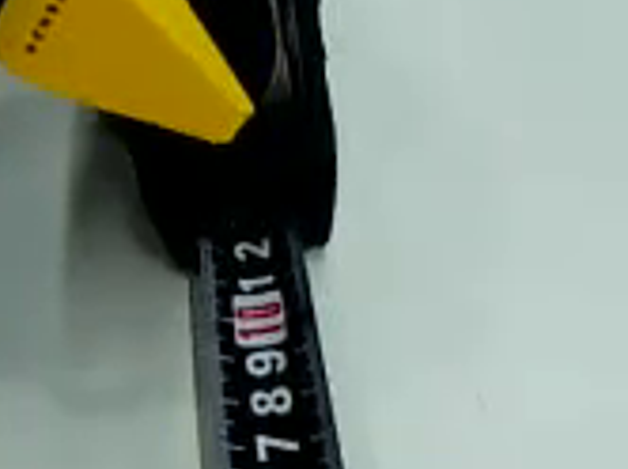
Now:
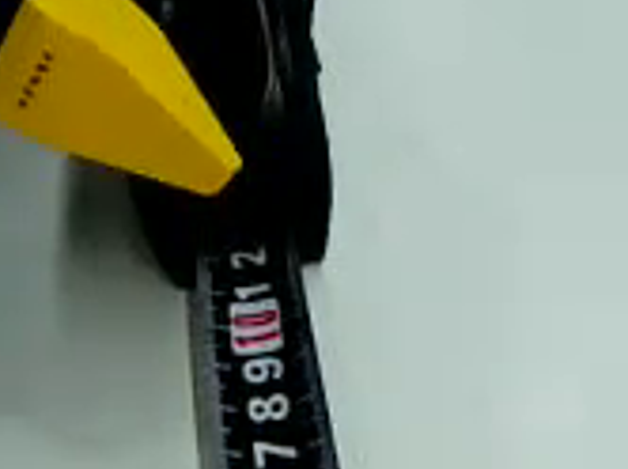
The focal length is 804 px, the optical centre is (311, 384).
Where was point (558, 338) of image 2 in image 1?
[561, 328]
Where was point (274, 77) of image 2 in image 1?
[282, 57]
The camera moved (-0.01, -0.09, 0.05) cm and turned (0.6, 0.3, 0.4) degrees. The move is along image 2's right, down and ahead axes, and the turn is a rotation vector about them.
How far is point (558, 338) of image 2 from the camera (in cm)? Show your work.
In image 1: (561, 328)
Lens distortion: too large to triangulate
Depth ≈ 17.1 cm
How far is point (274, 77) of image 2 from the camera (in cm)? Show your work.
In image 1: (282, 57)
Lens distortion: too large to triangulate
Depth ≈ 14.8 cm
